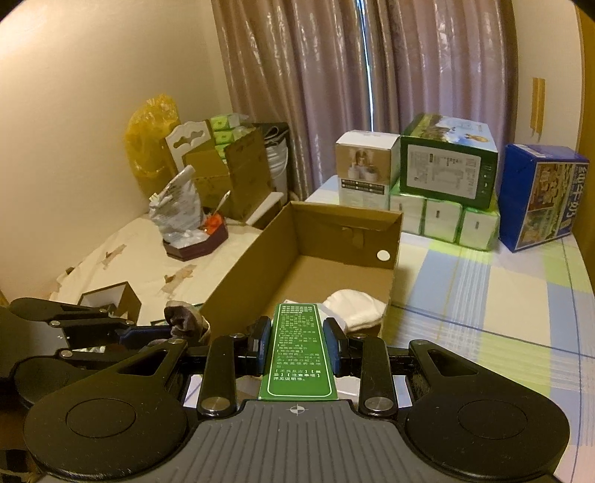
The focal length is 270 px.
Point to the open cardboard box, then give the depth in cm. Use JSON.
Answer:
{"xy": [253, 268], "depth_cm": 43.5}

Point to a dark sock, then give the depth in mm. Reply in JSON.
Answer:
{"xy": [182, 321], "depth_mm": 196}

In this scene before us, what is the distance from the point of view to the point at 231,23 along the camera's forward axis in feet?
4.59

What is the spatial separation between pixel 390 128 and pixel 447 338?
135.8 centimetres

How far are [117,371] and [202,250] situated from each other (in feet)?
3.68

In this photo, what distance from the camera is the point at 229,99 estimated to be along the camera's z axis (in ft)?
5.88

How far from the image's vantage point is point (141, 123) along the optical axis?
1.24 metres

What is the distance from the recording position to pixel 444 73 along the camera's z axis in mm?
1035

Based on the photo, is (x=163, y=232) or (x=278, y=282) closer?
(x=278, y=282)

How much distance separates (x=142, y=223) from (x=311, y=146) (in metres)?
1.18

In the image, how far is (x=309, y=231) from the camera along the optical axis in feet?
1.79

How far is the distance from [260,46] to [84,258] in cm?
173.8

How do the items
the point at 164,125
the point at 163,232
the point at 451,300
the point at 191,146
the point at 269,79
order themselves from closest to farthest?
1. the point at 451,300
2. the point at 163,232
3. the point at 164,125
4. the point at 191,146
5. the point at 269,79

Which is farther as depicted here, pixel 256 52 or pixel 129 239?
pixel 256 52

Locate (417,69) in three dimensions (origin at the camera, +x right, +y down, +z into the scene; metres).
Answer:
(0.642, -0.992, 1.120)

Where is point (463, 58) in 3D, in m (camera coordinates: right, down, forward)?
(0.859, -1.020, 0.951)

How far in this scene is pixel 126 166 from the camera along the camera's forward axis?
55.44 inches

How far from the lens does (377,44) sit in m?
1.10

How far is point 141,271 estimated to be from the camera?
44.28 inches

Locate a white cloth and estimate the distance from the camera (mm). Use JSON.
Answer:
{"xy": [355, 310], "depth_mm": 404}

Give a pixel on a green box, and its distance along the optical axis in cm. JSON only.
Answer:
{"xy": [299, 349], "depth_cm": 10.7}
